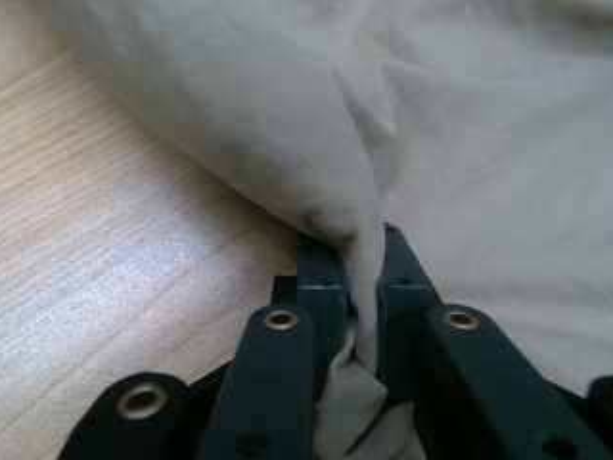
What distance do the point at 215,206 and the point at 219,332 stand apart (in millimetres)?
35

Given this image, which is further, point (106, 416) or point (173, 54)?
point (173, 54)

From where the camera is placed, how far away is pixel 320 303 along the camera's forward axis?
0.078 meters

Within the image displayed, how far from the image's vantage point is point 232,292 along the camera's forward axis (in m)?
0.110

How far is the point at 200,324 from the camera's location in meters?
0.106

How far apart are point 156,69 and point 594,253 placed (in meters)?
0.112

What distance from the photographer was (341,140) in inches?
3.61

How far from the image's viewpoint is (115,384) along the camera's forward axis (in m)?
0.061

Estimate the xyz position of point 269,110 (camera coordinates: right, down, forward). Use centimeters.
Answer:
(-0.8, -2.5, 8.8)

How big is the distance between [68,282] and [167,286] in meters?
0.025

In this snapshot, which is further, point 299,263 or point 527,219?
point 527,219

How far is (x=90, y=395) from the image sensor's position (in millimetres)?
97

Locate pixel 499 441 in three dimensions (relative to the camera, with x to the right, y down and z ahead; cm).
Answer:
(2.3, 2.5, 4.8)

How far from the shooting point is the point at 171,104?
3.57 inches

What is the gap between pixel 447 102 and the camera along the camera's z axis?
0.121m

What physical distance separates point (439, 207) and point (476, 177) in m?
0.016

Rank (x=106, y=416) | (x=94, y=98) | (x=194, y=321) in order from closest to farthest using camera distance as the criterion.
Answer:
(x=106, y=416), (x=194, y=321), (x=94, y=98)
